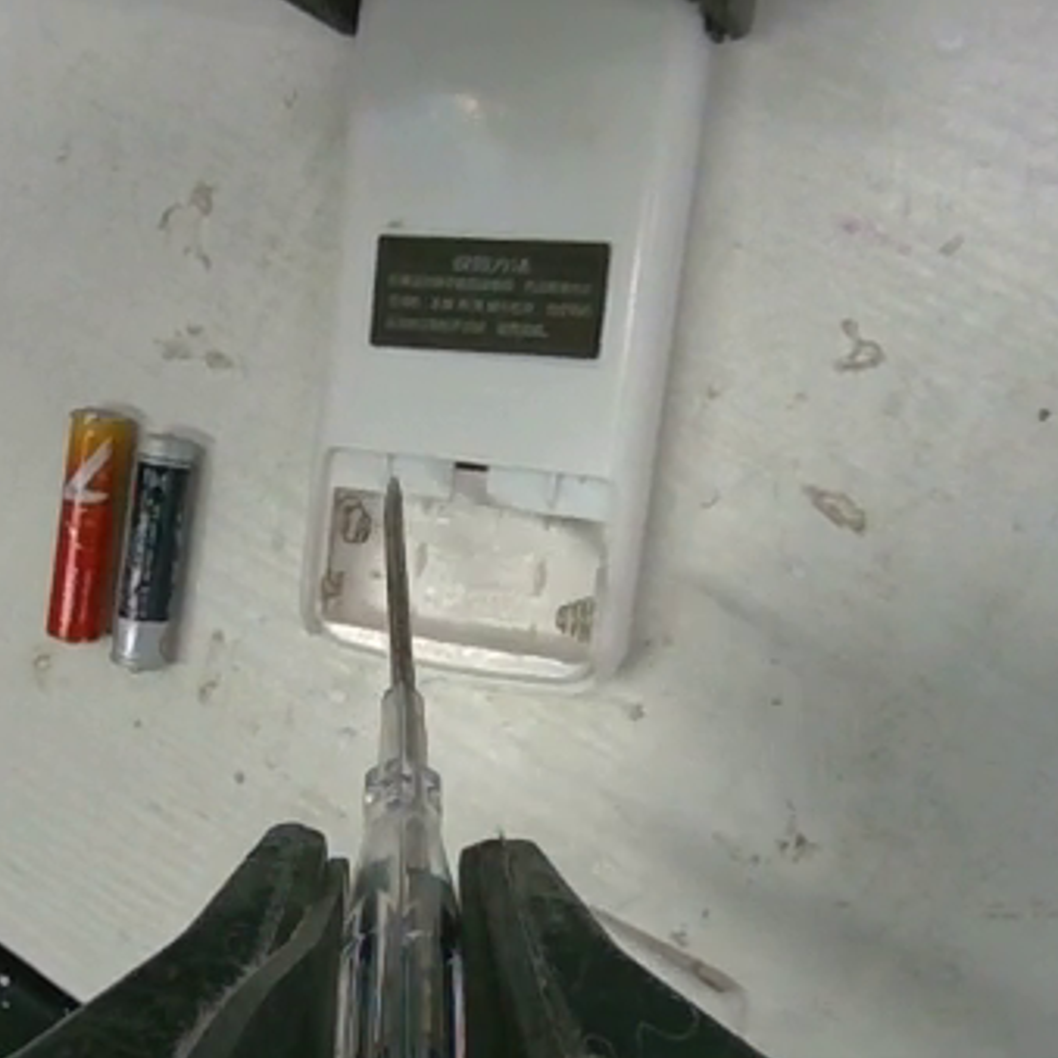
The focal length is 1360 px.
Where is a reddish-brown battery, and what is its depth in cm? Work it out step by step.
Pixel: (101, 429)
Endpoints: (77, 639), (105, 410)
Span in the image = sqrt((105 - 77)^2 + (639 - 410)^2) = 231 px
Physical span: about 4.2 cm
Distance = focal length * physical span / span in the image = 1360 * 4.2 / 231 = 24.7 cm
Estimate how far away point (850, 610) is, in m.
0.213
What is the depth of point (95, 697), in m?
0.263
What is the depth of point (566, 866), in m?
0.235
